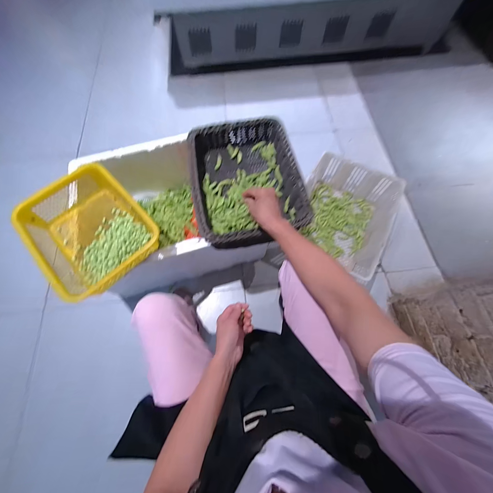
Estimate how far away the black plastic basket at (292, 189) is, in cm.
67.1
